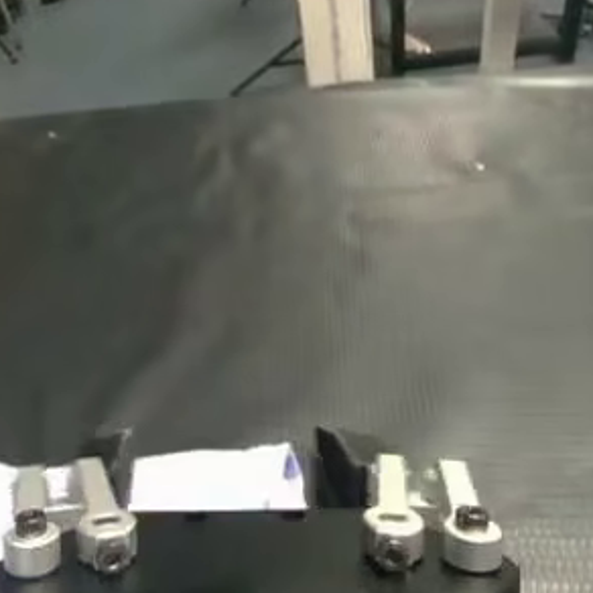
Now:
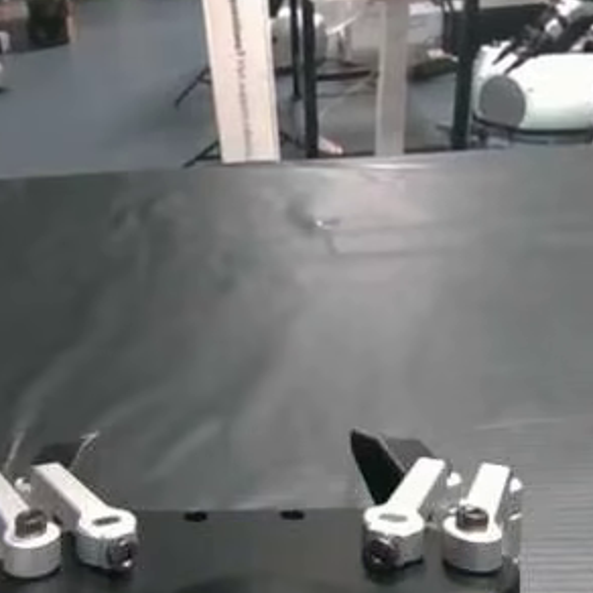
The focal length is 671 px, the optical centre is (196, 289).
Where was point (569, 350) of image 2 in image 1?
out of view
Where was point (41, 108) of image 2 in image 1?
[101, 16]
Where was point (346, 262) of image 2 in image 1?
[529, 227]
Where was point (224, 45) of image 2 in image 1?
out of view
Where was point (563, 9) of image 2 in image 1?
out of view
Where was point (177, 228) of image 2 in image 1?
[286, 176]
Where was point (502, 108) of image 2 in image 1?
out of view
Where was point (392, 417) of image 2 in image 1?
out of view
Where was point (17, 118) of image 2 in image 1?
[76, 28]
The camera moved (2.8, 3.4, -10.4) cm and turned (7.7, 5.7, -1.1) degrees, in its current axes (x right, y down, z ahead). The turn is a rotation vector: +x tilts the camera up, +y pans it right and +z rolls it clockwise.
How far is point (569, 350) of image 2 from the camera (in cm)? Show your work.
Same point in image 1: out of view, so can't triangulate
Depth ≈ 33.6 cm
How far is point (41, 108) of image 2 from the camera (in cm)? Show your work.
Same point in image 1: (101, 16)
Lens distortion: small
Without the rotation = (101, 16) rotated by (-7.7, -5.7, 1.1) degrees = (42, 110)
Parallax in y = 110 - 108 = 2 px, too small to triangulate
Depth ≈ 362.1 cm
